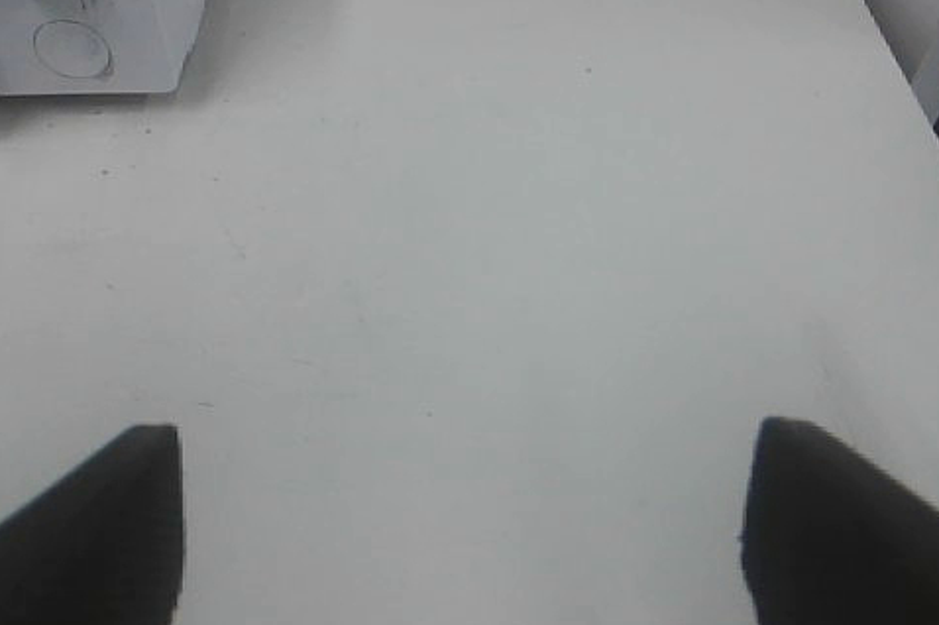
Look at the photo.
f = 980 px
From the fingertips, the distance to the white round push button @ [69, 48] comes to 43.9 centimeters.
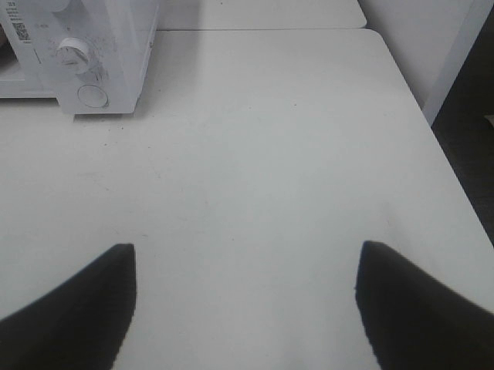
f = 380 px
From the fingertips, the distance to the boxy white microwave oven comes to 39.3 centimeters.
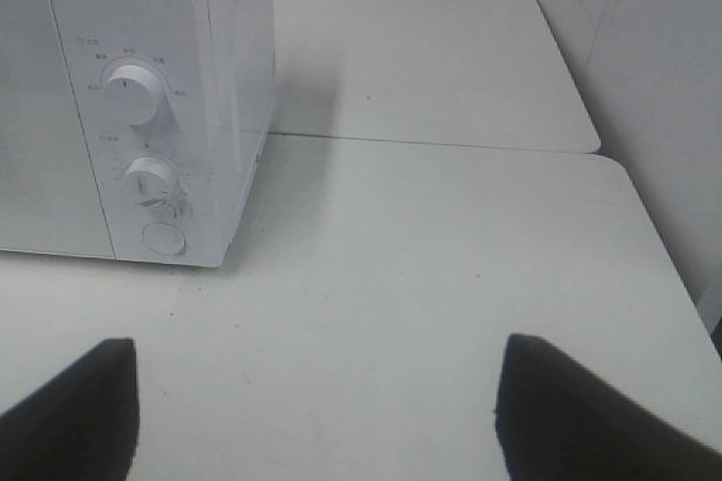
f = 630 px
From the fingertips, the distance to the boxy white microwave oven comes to 36.8 centimeters.
